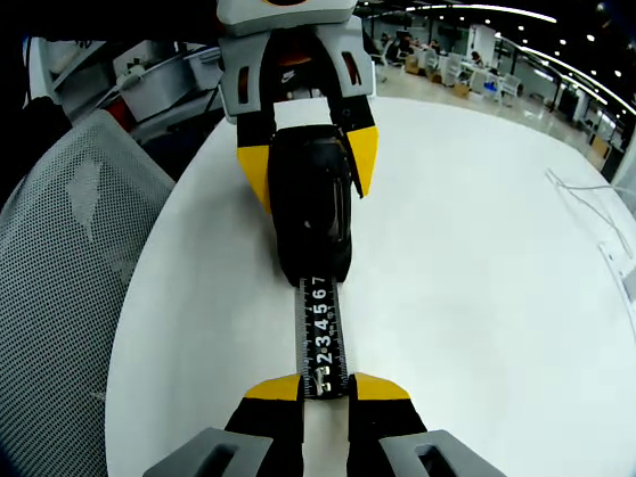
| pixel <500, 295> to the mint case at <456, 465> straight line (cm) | Not found. |
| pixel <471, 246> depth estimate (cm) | 17.5 |
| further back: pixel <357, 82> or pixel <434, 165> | pixel <434, 165> |
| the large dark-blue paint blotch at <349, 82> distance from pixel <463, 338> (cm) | Not in frame. |
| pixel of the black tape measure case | <311, 210> |
